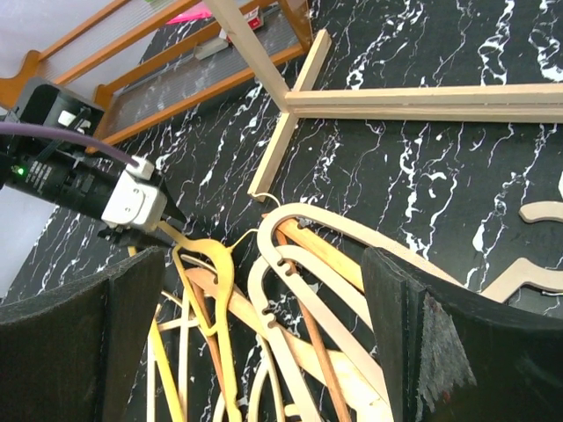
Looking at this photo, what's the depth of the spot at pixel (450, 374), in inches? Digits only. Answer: 3.0
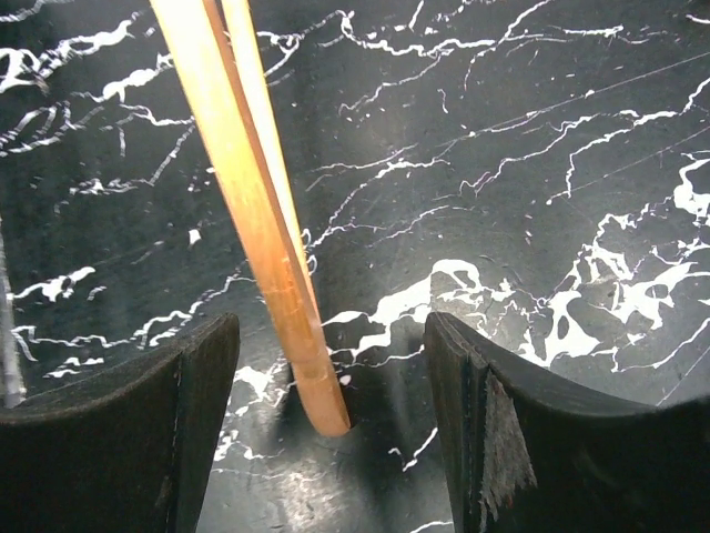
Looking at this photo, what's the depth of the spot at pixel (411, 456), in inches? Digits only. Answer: 7.0
